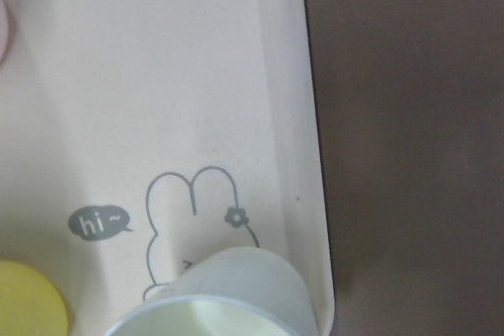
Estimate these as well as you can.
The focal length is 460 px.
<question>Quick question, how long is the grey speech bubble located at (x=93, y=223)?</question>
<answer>3 cm</answer>
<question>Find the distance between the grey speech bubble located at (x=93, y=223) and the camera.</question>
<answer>21 cm</answer>
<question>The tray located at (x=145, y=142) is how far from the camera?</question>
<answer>21 cm</answer>
